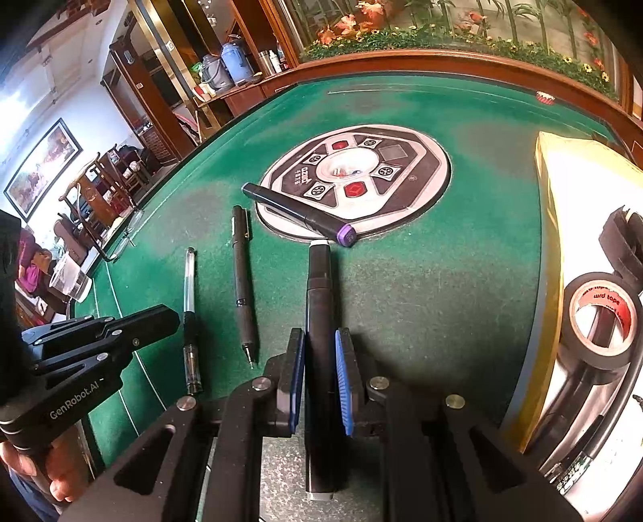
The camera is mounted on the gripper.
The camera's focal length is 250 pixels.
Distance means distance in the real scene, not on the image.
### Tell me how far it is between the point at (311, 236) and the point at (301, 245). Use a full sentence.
The point at (311, 236) and the point at (301, 245) sit about 1.0cm from each other.

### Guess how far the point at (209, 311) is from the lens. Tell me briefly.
The point at (209, 311) appears at a camera distance of 17.2cm.

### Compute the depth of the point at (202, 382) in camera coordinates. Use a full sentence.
In this image, the depth of the point at (202, 382) is roughly 13.9cm.

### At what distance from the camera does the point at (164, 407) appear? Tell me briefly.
The point at (164, 407) sits 13.4cm from the camera.

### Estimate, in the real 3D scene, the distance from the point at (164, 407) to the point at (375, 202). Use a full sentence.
The distance from the point at (164, 407) to the point at (375, 202) is 22.4cm.

